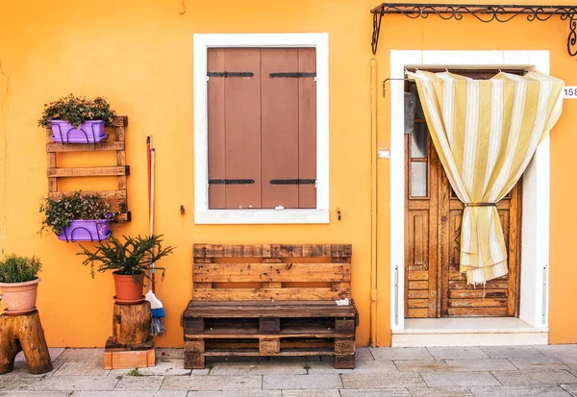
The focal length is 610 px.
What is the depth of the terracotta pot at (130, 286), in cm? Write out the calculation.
Endpoints: (113, 278), (144, 278)
Physical size ≈ 26.5 cm
Size in the image = 144 − 113 = 31 px
Depth = focal length × physical size ÷ size in the image = 610 × 26.5 ÷ 31 = 521.5 cm
